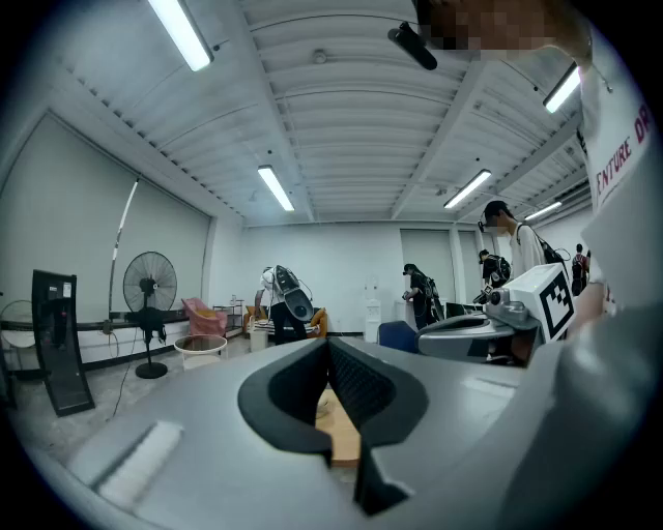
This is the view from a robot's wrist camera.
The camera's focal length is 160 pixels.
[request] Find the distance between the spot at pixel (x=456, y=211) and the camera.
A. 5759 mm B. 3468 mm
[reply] B
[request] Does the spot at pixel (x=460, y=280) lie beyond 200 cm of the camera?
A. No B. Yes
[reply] B
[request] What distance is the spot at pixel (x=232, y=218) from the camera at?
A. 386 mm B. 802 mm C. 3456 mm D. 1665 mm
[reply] C
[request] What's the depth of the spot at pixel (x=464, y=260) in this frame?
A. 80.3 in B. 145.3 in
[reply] B
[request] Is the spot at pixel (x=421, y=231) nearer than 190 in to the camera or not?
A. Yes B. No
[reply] A
